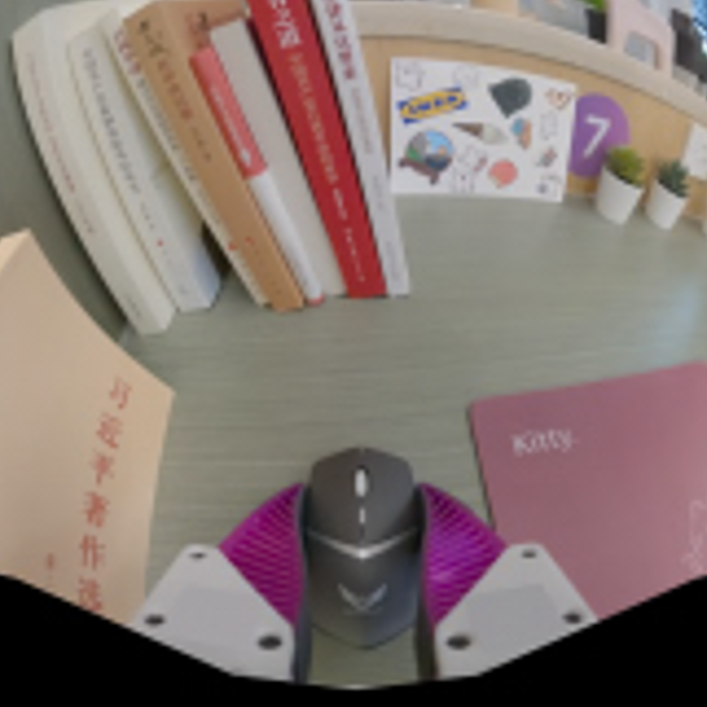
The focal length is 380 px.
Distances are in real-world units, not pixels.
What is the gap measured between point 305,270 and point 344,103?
12.1cm

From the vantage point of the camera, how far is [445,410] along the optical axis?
235mm

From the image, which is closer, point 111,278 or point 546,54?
point 111,278

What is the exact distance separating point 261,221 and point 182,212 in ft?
0.210

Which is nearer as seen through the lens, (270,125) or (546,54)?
(270,125)

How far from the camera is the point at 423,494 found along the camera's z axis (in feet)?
0.454

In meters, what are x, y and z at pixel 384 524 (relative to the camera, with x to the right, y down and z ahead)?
(0.010, 0.058, 0.121)

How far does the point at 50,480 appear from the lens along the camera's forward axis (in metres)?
0.129

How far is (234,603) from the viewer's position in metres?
0.076

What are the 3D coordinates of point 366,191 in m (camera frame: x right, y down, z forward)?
(0.008, -0.099, 0.219)

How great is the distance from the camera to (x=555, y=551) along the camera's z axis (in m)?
0.174

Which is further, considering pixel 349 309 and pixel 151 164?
pixel 349 309

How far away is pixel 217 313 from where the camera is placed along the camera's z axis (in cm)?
29.1

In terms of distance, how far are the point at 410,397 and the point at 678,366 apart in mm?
245

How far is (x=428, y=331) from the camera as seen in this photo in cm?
27.4

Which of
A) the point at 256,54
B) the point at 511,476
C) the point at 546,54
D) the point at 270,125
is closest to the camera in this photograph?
the point at 256,54

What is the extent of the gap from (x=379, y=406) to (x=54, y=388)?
189 millimetres

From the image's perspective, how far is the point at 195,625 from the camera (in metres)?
0.065

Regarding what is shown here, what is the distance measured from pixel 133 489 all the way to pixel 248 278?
16.3 cm

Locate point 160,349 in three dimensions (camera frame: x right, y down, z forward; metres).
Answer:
(-0.149, -0.003, 0.271)

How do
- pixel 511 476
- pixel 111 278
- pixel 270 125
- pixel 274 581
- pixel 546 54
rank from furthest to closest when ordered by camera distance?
1. pixel 546 54
2. pixel 111 278
3. pixel 511 476
4. pixel 270 125
5. pixel 274 581

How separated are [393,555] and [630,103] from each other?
52.4cm

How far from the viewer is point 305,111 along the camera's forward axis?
0.581 feet
